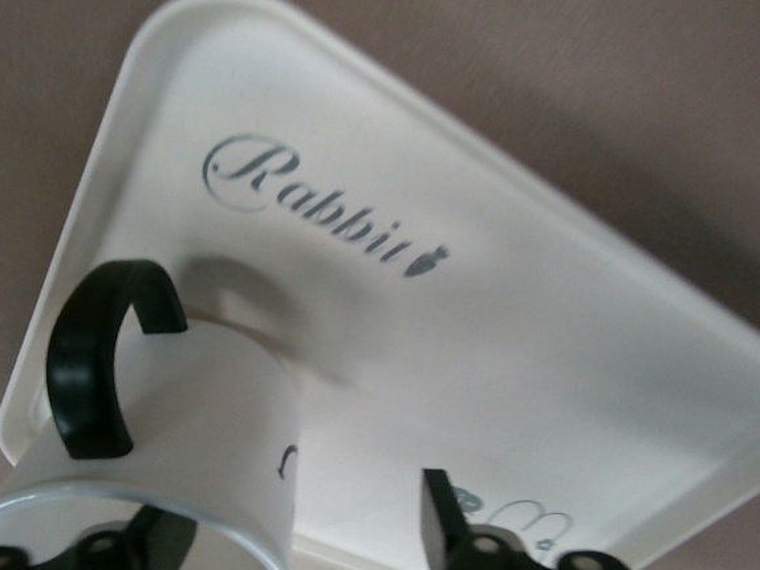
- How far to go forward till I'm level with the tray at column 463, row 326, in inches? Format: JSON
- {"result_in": 1.5}
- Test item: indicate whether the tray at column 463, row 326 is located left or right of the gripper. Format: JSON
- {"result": "right"}
